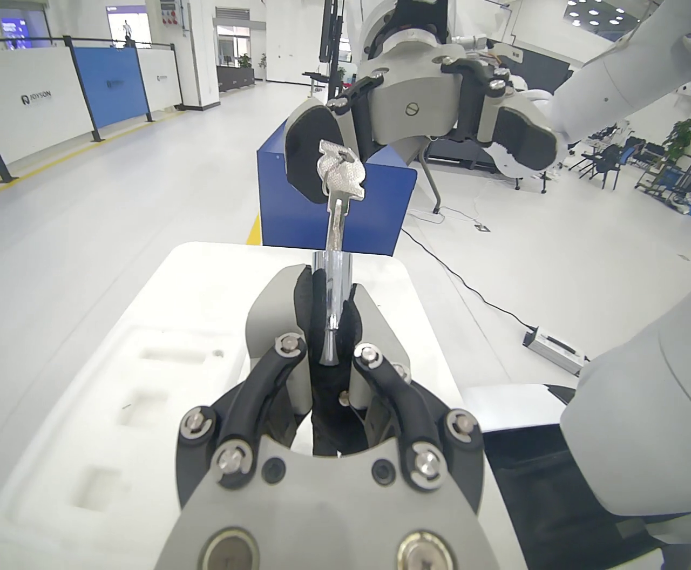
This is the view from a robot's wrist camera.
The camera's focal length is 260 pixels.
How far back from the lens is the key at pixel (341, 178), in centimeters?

That's 11.8 cm.

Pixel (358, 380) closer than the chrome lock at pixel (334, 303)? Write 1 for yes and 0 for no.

1

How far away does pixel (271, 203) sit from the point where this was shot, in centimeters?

Depth: 69.4 cm.

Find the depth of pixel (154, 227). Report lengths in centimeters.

I'd estimate 175.9 cm.

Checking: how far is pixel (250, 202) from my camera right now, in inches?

86.6 in.

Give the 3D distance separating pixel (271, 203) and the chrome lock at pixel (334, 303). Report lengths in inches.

~25.7 in

